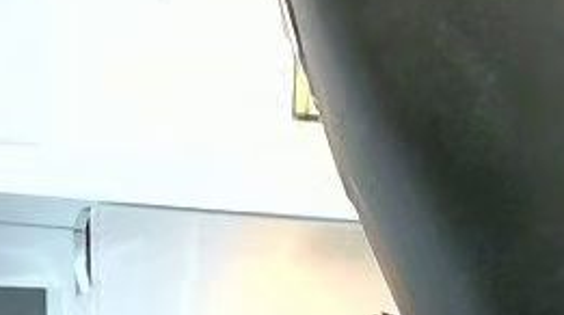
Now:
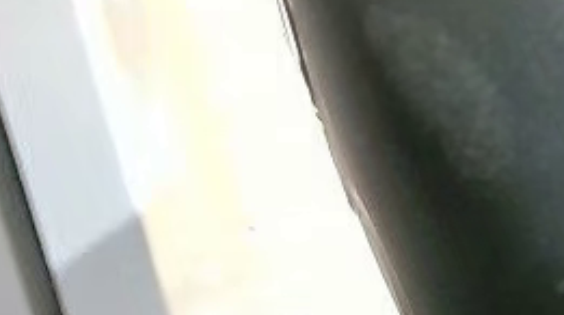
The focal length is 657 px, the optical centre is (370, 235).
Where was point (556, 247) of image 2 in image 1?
on the gripper
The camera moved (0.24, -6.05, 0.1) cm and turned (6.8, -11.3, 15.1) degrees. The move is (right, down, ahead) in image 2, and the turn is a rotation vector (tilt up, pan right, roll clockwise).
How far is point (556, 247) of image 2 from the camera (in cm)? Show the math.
Same point in image 1: it moves with the camera, so can't triangulate
Estimated depth: about 5.4 cm
